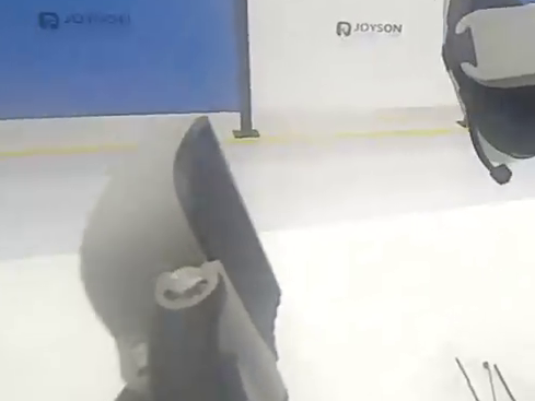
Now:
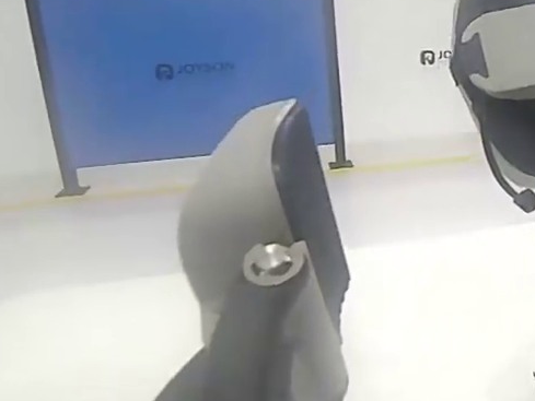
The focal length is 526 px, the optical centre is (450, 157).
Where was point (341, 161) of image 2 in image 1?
[247, 130]
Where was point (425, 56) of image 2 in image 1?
[340, 27]
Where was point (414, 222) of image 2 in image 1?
[322, 196]
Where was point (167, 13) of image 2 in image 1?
out of view
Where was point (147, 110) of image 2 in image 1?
[27, 63]
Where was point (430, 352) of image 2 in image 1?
[357, 338]
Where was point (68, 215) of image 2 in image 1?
out of view
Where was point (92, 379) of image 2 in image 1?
out of view
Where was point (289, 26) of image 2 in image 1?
out of view
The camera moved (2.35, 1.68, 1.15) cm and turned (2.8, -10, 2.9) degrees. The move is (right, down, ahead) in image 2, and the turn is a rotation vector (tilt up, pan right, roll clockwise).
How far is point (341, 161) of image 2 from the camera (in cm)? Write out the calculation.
Match in image 1: (247, 130)
Lens distortion: small
Corrected for the turn = (247, 130) rotated by (-2.8, 10, -2.9) degrees = (346, 164)
Disparity in x = 346 - 341 = 5 px, too small to triangulate
Depth by eye: about 317.5 cm
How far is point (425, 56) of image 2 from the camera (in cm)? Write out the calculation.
Match in image 1: (340, 27)
Lens distortion: small
Corrected for the turn = (340, 27) rotated by (-2.8, 10, -2.9) degrees = (428, 60)
Disparity in y = 60 - 56 = 4 px, too small to triangulate
Depth by eye: about 315.2 cm
